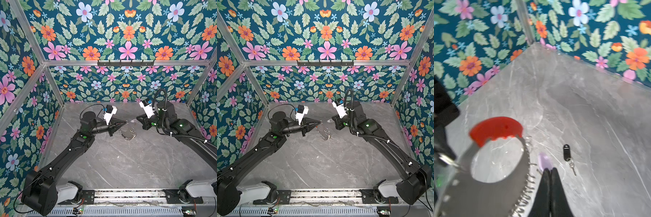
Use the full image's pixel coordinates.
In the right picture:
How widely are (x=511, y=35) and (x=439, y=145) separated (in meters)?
0.742

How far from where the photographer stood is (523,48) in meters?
0.795

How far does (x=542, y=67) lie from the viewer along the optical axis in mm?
613

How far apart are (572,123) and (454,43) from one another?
59.9 cm

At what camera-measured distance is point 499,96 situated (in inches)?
22.88

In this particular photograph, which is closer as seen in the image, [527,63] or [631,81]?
[631,81]

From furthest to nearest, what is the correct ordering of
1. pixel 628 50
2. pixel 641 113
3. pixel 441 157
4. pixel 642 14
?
pixel 628 50
pixel 641 113
pixel 642 14
pixel 441 157

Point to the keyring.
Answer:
(567, 153)

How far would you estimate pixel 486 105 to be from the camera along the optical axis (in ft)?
1.889

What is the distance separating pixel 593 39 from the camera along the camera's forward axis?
48.0 cm

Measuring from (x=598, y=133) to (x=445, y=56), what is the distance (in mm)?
693

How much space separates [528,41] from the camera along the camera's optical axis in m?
0.781

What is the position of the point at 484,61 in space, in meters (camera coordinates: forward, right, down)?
(0.670, -0.311, -0.239)

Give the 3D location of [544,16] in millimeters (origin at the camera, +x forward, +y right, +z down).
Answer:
(587, 12, -425)

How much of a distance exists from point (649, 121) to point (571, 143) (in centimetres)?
25.3

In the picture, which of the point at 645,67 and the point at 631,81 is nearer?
the point at 645,67

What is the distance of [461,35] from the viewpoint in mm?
550

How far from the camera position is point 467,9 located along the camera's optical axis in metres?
0.521
